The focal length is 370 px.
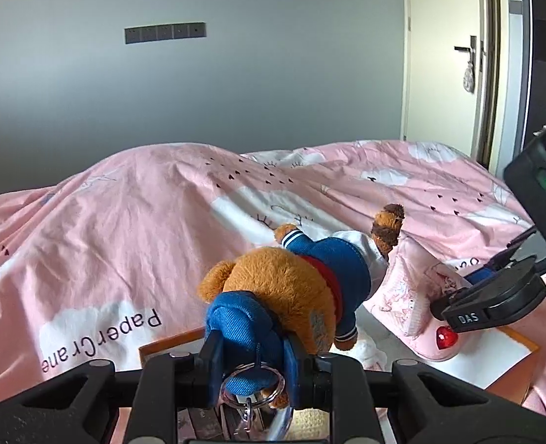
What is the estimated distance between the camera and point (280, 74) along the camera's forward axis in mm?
2099

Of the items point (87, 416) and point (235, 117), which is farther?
point (235, 117)

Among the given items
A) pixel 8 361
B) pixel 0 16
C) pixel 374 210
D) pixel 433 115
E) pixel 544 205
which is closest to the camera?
pixel 544 205

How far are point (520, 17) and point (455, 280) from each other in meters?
2.200

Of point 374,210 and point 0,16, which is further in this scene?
point 0,16

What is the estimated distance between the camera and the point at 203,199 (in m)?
0.600

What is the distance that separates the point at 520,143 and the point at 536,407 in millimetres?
2112

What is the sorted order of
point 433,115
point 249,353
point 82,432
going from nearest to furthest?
point 82,432 → point 249,353 → point 433,115

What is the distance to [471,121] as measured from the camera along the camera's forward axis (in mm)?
1959

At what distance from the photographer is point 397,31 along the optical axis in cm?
229.7

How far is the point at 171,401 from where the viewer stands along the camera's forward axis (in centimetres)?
7.3

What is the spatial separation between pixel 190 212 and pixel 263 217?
12.4 cm

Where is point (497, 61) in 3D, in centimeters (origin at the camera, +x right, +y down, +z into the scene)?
(136.8, -99.9, 178.1)

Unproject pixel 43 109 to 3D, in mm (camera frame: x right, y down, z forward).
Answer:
(-1194, -620, 1593)

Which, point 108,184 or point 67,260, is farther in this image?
point 108,184

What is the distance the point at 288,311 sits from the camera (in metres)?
0.131

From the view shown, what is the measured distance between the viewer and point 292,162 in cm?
114.5

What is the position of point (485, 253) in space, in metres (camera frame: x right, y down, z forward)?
(0.376, 0.049, 0.568)

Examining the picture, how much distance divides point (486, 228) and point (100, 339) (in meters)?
0.703

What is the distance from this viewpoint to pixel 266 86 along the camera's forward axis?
2092 millimetres

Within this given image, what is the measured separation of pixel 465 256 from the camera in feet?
1.971

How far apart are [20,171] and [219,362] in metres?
2.070

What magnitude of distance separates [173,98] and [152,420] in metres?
2.032
